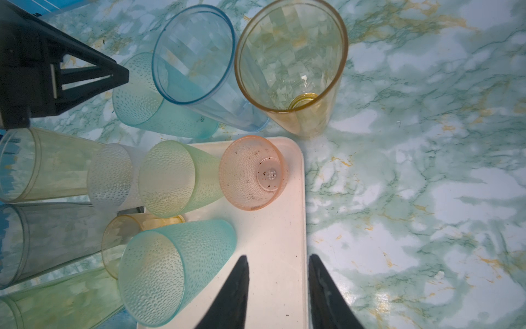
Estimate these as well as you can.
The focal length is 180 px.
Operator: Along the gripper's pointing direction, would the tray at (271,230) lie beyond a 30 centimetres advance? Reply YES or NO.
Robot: NO.
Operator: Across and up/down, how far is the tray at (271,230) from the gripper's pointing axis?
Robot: Left 0.6 centimetres, down 11.3 centimetres.
